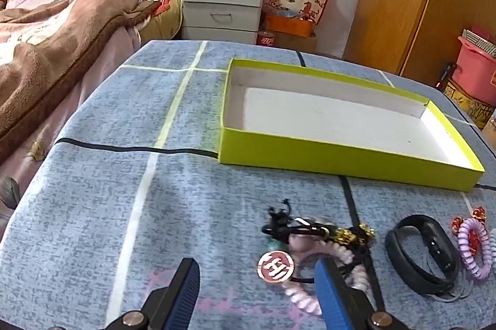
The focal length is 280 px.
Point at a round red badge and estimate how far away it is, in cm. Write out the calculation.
Pixel: (276, 267)
Opposite edges: (257, 266), (294, 266)
Size in pixels = 294 - 257 = 37 px
True size ≈ 2.1 cm
Distance from the camera = focal length × true size / size in pixels = 280 × 2.1 / 37 = 15.9 cm
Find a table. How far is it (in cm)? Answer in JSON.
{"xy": [86, 197], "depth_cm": 17.5}
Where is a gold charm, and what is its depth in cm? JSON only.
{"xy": [356, 234], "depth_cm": 18.1}
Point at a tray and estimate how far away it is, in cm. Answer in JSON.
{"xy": [333, 161], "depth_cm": 21.8}
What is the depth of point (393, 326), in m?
0.07
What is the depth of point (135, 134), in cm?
23.2
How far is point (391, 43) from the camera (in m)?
1.04
